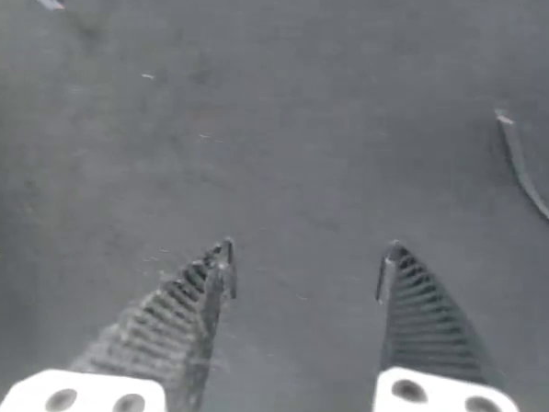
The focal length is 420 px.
> What's the range from the camera to the spot at pixel x=27, y=229 (inches)? Roughly is fine. Write numbers in words.
Nine inches
> What's the range from the camera to the spot at pixel x=233, y=3 (inches)? Roughly is fine. Write numbers in words.
Seven inches
> What's the range from the camera to the spot at pixel x=247, y=25 (inches)? Roughly is fine. Write numbers in words.
Eight inches
> What's the range from the camera to the spot at pixel x=1, y=141 (inches)? Roughly is fine. Write numbers in words.
Eight inches
> What's the range from the camera to the spot at pixel x=462, y=138 (inches)? Roughly is fine. Write numbers in words.
Eight inches
> What's the range from the camera to the spot at pixel x=431, y=129 (inches)? Roughly is fine. Write numbers in words.
Eight inches
> please estimate depth for the spot at pixel x=20, y=237
Give it in inches. Roughly is fine. Write numbers in words.
Nine inches
